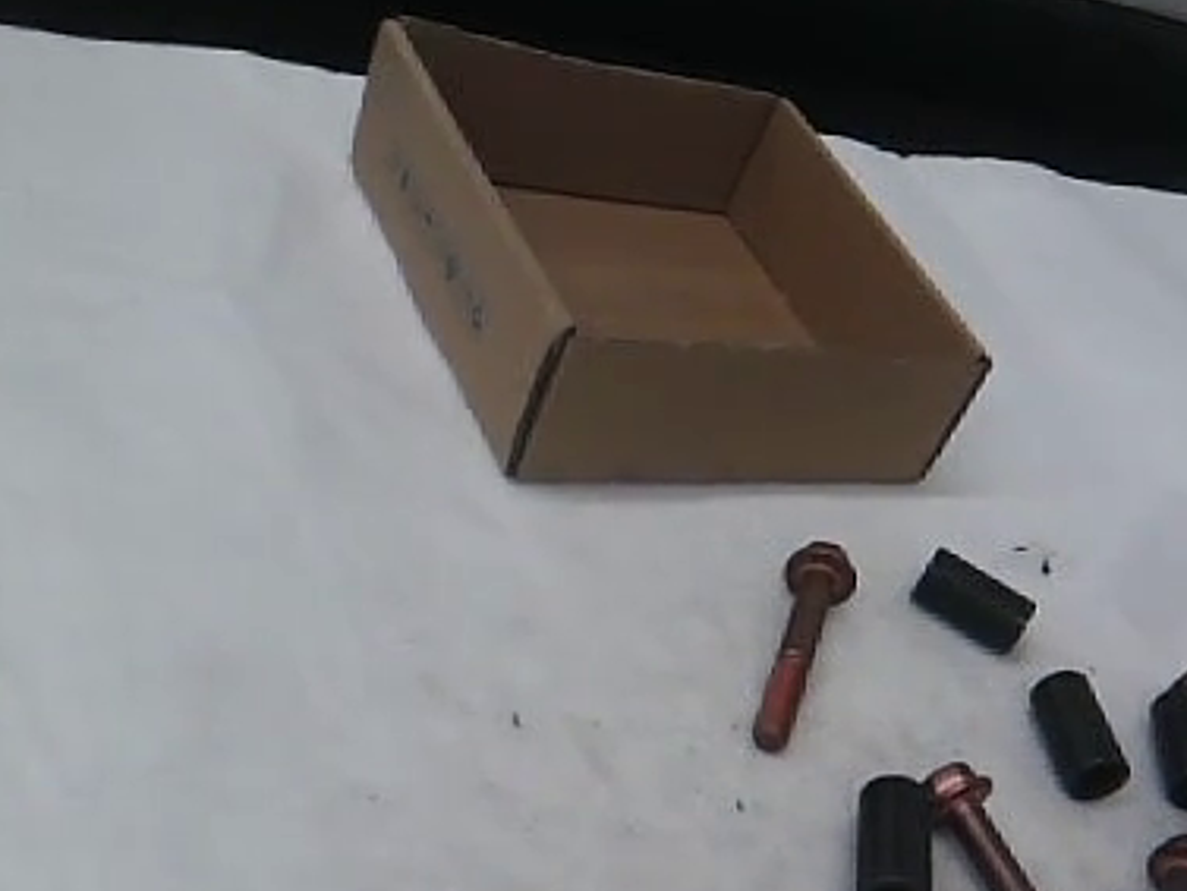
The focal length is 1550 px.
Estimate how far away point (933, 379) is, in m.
0.46
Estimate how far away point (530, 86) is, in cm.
50.1
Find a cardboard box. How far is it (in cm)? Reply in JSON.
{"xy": [662, 256], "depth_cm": 53.2}
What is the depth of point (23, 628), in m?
0.31
